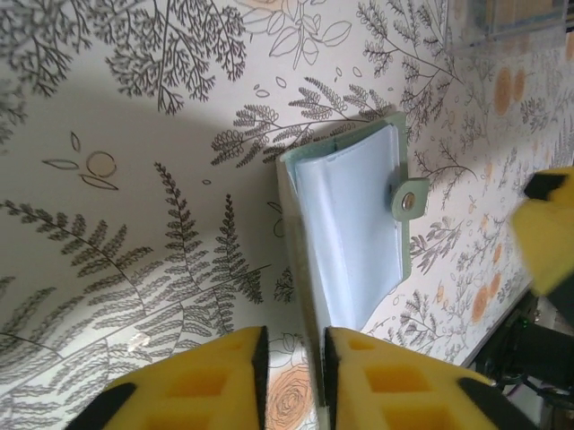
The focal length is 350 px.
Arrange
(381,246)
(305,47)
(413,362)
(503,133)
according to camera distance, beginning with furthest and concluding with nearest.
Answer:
(503,133)
(381,246)
(305,47)
(413,362)

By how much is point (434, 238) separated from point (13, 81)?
244 mm

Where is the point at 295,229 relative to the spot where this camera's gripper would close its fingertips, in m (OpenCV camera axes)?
(0.000, -0.029, 0.040)

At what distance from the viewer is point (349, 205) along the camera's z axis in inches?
6.11

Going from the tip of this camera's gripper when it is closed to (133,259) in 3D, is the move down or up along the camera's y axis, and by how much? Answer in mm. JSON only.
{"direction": "up", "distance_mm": 21}

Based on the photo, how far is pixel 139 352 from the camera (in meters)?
0.115

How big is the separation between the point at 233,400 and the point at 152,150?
76 mm

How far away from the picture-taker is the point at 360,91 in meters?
0.167

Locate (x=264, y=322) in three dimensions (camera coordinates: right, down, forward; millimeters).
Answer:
(-11, 46, 151)

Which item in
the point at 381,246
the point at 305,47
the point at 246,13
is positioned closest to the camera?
the point at 246,13

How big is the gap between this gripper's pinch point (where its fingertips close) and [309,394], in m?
0.108

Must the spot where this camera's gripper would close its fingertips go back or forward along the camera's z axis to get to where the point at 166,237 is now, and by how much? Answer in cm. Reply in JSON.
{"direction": "forward", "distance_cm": 2.1}

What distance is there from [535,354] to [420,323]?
0.802 ft

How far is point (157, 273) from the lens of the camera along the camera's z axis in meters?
0.114

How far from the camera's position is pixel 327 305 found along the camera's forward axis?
15.4 cm

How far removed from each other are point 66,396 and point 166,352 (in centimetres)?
3.0

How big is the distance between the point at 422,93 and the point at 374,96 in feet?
0.161

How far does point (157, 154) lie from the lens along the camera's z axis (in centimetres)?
10.7

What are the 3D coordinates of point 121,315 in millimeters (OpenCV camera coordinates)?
(-53, 31, 109)

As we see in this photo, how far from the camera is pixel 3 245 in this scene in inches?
3.37

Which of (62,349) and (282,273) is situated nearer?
(62,349)

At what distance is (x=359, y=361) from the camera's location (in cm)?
7.0

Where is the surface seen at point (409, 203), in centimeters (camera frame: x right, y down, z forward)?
(6.1, -0.6, 17.9)

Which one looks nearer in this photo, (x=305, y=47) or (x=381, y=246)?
(x=305, y=47)

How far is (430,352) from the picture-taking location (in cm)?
28.3

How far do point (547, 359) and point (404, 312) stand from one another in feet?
0.906

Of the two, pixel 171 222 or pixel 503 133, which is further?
pixel 503 133
